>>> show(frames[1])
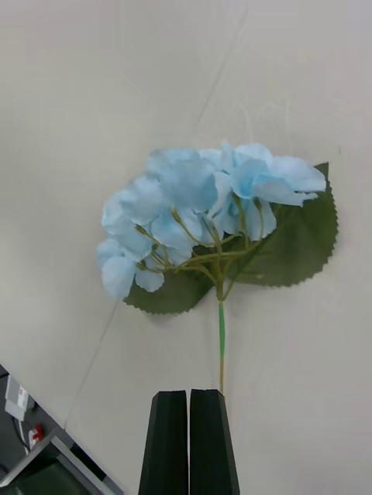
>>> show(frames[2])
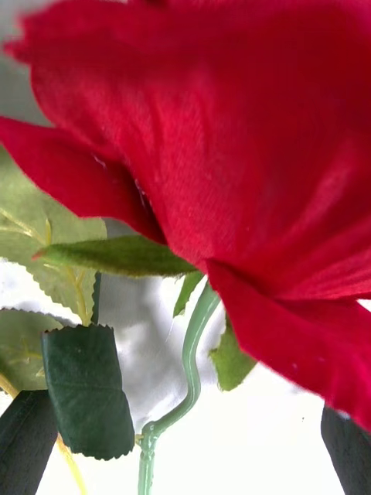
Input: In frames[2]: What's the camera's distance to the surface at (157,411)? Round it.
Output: 5 inches
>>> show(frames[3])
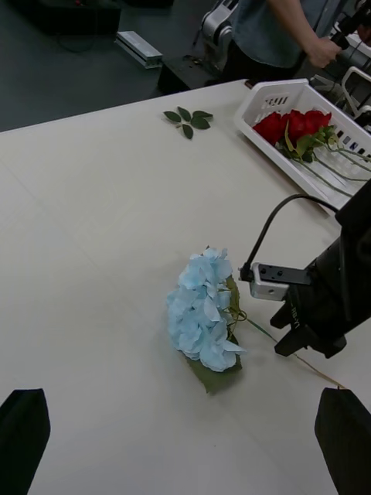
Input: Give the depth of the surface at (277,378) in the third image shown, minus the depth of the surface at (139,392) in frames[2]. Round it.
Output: 12 inches
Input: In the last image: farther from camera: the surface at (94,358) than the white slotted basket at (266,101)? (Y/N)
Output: N
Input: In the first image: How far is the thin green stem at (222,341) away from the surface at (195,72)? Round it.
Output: 9 inches
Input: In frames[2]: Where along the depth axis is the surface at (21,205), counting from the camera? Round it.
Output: 4 inches
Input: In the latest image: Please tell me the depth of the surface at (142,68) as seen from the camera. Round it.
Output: 94 inches
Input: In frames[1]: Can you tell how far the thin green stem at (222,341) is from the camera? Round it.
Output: 10 inches
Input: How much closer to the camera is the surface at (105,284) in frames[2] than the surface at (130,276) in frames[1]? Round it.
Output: 5 inches
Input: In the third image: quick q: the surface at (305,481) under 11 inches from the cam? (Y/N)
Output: N
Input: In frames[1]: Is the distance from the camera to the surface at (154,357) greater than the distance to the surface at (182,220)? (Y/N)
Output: Y
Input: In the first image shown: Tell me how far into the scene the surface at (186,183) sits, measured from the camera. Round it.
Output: 7 inches
